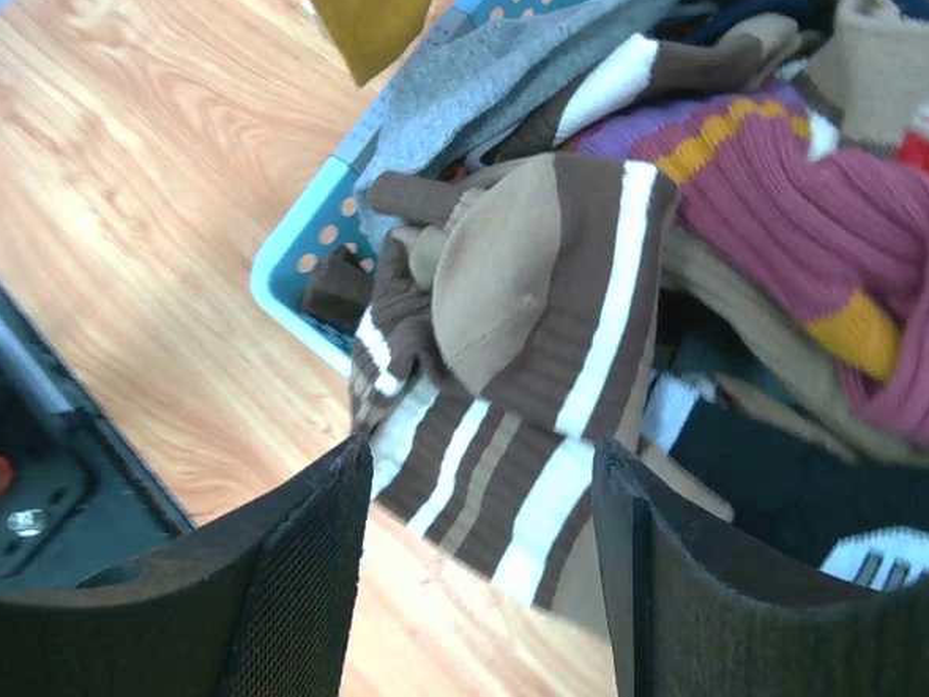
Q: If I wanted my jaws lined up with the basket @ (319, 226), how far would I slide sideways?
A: 72 mm to the left
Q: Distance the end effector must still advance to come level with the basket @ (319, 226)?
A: about 138 mm
